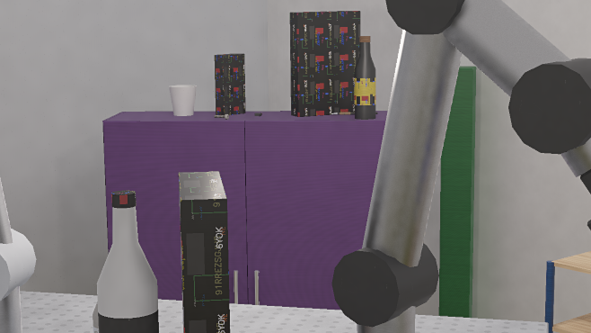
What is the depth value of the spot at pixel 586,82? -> 1.15 m
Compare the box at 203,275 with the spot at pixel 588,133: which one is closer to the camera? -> the spot at pixel 588,133
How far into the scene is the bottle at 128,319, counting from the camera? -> 1.37 m
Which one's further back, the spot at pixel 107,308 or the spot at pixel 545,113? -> the spot at pixel 107,308
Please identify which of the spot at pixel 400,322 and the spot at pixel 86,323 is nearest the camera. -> the spot at pixel 400,322
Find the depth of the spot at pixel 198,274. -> 1.37 m
